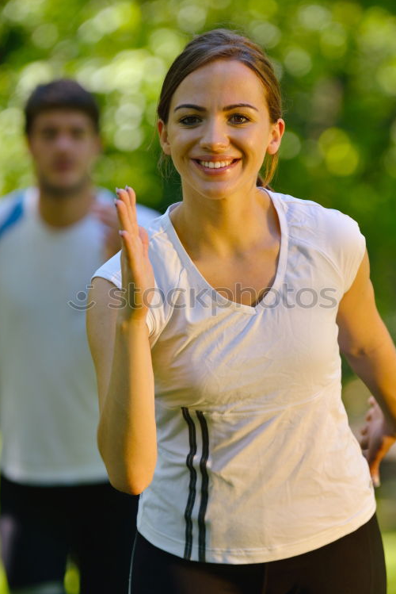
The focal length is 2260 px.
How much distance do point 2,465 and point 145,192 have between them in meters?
6.43

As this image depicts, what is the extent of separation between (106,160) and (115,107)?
0.51 meters

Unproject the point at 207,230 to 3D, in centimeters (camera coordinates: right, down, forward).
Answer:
(2, -16, 538)

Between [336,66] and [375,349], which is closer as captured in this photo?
[375,349]

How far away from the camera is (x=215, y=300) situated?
5.10 metres

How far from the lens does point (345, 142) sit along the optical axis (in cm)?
1866

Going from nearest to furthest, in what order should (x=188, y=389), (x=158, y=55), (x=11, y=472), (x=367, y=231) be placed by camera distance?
(x=188, y=389)
(x=11, y=472)
(x=158, y=55)
(x=367, y=231)

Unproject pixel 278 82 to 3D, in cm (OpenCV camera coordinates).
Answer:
(20, -53, 566)

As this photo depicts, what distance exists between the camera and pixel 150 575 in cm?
528

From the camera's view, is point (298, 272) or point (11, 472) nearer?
point (298, 272)

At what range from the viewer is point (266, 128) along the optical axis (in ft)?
17.7

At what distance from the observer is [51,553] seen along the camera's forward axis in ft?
28.3

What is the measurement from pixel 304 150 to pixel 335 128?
2042 millimetres

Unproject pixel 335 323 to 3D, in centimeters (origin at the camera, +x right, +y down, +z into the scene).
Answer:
(33, 6, 543)

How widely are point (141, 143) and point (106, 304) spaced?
9391mm

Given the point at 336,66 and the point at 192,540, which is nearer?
the point at 192,540

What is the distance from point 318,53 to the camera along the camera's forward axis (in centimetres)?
1616

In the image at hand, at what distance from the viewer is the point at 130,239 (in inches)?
188

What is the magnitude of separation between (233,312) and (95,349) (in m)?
0.33

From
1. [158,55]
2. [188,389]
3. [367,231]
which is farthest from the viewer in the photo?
[367,231]

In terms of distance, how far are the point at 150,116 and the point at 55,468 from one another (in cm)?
589

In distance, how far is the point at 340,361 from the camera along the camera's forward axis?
18.1 ft

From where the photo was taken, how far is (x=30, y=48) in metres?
16.0
